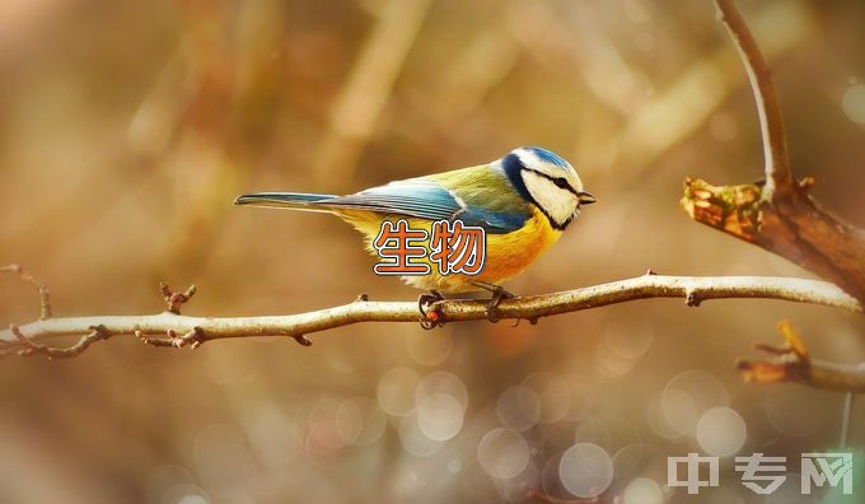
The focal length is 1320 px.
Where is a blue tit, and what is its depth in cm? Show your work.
Location: (473, 200)
Edges: (237, 203), (593, 200)
Apparent size = √((593 − 237)² + (203 − 200)²) = 356 px
Real size ≈ 11.5 cm
Depth = focal length × real size ÷ apparent size = 1320 × 11.5 ÷ 356 = 42.6 cm
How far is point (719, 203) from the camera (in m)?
0.360
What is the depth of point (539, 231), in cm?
41.9
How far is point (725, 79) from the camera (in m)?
0.544
